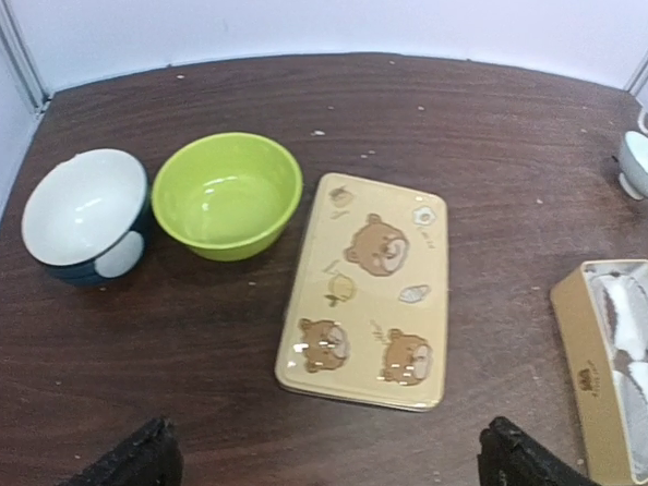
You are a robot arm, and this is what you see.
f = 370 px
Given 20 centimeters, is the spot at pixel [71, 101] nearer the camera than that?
No
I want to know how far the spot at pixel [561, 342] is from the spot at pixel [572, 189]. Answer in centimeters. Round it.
21 centimeters
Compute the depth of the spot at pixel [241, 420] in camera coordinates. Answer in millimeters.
225 millimeters
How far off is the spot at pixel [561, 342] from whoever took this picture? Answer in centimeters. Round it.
27 centimeters
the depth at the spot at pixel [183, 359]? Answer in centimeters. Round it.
24 centimeters
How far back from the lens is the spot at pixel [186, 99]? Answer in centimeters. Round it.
40 centimeters
